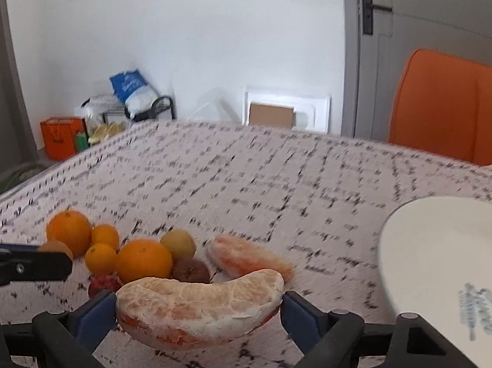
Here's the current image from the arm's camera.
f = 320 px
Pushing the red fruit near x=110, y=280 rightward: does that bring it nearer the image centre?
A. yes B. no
A
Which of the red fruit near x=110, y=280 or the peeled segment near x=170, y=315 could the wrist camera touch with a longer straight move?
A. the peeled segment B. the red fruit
B
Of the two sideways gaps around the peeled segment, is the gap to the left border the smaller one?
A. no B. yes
B
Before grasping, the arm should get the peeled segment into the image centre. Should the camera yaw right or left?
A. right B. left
B
